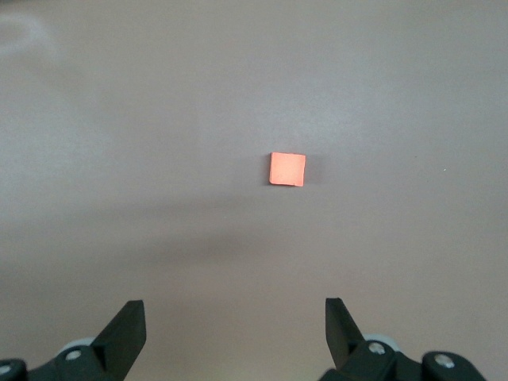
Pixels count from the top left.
(1) how far from the orange cube @ (287, 169) are the gripper tips right now
Solution: about 17.5 in
